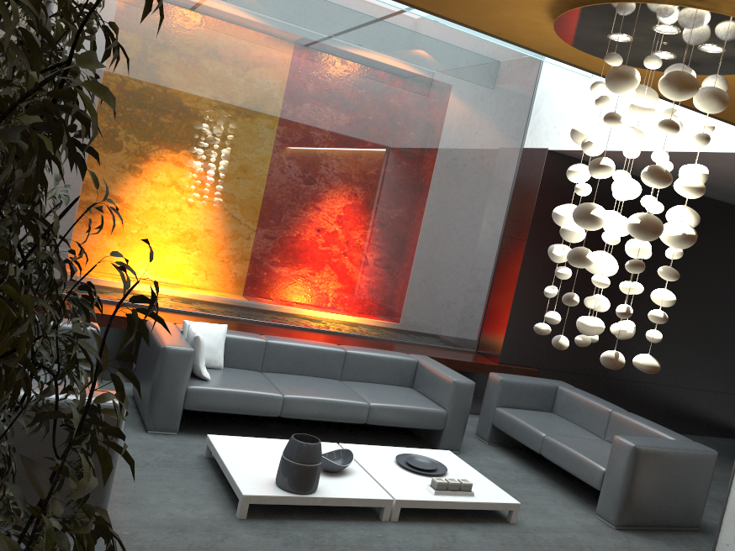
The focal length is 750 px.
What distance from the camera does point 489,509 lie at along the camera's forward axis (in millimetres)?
5119

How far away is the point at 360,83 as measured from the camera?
754cm

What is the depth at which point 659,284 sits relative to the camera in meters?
8.98

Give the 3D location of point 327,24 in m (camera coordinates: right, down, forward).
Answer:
(-0.39, -2.47, 7.31)

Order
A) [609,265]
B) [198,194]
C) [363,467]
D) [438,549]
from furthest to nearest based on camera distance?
[198,194] > [363,467] > [438,549] > [609,265]

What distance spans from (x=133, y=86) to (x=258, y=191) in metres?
1.48

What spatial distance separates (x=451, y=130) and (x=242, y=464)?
4585 mm

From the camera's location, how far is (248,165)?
23.7 ft

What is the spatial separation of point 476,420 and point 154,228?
152 inches

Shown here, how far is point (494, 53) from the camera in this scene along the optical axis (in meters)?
8.11

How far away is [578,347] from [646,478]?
10.4 ft

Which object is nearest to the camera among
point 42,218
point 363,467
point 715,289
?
point 42,218

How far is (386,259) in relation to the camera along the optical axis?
7.98m

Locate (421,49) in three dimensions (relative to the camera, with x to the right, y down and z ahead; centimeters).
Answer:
(57, -236, 775)

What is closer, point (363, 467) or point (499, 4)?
point (499, 4)

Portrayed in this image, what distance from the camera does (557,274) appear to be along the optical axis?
3.39 meters

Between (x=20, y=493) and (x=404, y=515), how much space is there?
3.87 metres

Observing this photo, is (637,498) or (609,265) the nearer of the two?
(609,265)

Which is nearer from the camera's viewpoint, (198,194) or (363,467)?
(363,467)

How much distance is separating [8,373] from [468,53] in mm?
7488

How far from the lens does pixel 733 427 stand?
9952 millimetres

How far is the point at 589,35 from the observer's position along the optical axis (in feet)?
11.3

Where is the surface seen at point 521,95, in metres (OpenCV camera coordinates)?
(1.74, -2.03, 8.33)
